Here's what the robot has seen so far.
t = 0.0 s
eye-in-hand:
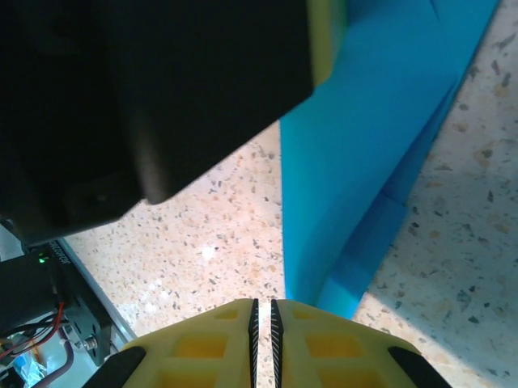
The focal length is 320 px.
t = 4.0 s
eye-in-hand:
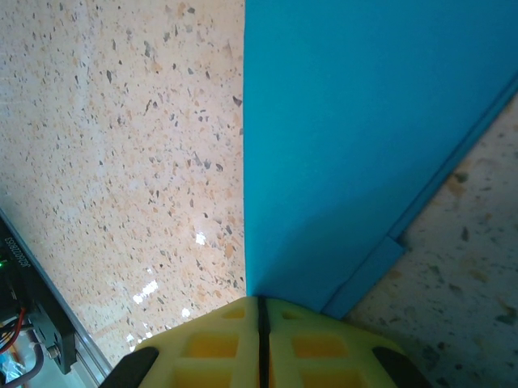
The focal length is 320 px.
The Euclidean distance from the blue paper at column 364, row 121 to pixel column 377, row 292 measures 4 centimeters.
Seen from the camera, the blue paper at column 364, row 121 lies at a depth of 6 centimeters.
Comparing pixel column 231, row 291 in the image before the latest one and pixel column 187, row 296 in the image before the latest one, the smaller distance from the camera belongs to pixel column 231, row 291 in the image before the latest one.
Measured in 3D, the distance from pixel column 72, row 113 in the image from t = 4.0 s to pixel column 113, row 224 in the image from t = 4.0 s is 5 centimeters.
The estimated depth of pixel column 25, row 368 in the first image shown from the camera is 62 centimeters.
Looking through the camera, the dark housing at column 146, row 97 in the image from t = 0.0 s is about 5 centimeters away.
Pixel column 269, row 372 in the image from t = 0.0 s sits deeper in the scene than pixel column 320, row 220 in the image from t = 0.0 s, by 4 centimeters.
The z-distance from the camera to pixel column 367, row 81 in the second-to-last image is 9 centimeters.
